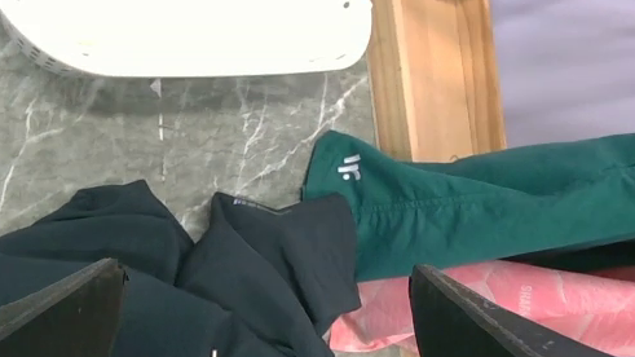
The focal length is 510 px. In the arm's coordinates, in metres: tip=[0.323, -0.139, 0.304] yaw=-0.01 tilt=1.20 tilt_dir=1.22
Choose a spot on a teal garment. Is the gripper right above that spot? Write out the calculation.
Teal garment: at (568, 198)
Where the gripper would land: (25, 294)
Offset right in the picture ≈ 0.291 m
Offset up in the picture ≈ 0.071 m
Picture right, in the arm's axes = (cos(yaw), sin(yaw)) = (cos(-0.01), sin(-0.01)) = (1.000, -0.010)
Picture up, in the arm's axes = (-sin(yaw), cos(yaw)) = (0.010, 1.000)
Move = offset right * picture right + offset up * picture up = 0.291 * (1.000, -0.010) + 0.071 * (0.010, 1.000) = (0.292, 0.068) m
Goal = tip + move = (0.323, -0.139) + (0.292, 0.068) = (0.615, -0.071) m
Distance to move = sqrt(0.292^2 + 0.068^2) = 0.300 m
Lined up (within 0.02 m)? 0.300 >= 0.02, so no
